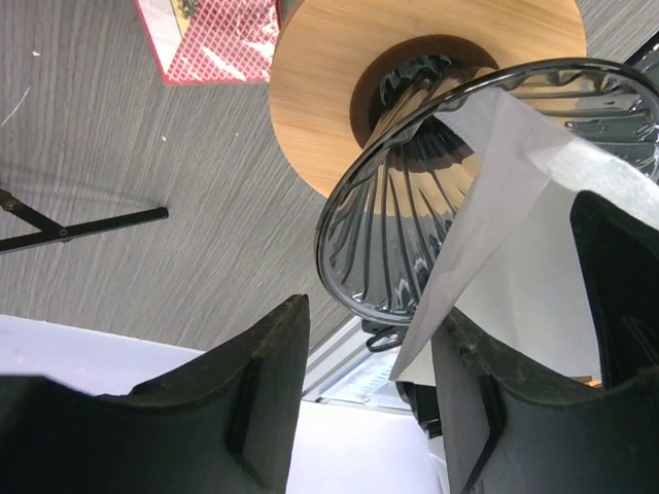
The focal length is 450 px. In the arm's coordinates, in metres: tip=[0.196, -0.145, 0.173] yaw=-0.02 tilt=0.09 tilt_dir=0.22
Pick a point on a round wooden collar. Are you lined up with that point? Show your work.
Round wooden collar: at (338, 35)
Where the gripper would land: (366, 287)
Offset right in the picture: about -0.004 m
Offset up in the picture: about 0.061 m
Picture right, in the arm's axes = (cos(yaw), sin(yaw)) = (cos(-0.02), sin(-0.02)) = (1.000, -0.020)
Picture up, in the arm's axes = (-sin(yaw), cos(yaw)) = (0.020, 1.000)
Move = offset right * picture right + offset up * picture up = -0.004 * (1.000, -0.020) + 0.061 * (0.020, 1.000) = (-0.003, 0.061) m
Goal = tip + move = (0.196, -0.145) + (-0.003, 0.061) = (0.193, -0.084) m
Length of the move = sqrt((-0.003)^2 + 0.061^2) = 0.061 m
Lined up (within 0.02 m)? 0.061 >= 0.02, so no
